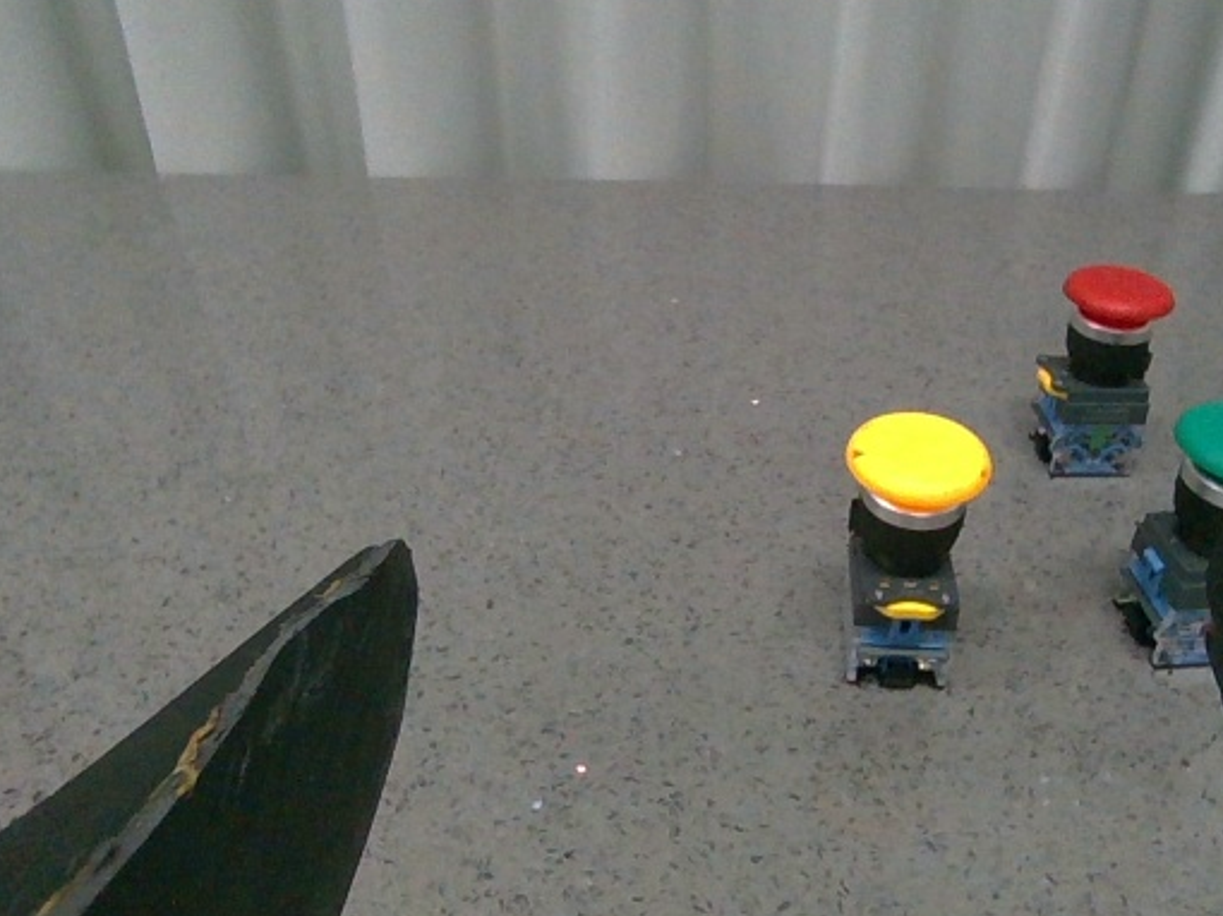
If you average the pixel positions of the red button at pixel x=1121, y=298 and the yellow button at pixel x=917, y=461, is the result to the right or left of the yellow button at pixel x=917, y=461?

right

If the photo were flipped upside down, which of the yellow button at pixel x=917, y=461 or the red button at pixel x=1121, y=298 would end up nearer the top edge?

the yellow button

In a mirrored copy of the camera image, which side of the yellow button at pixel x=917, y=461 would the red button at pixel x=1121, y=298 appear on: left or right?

left

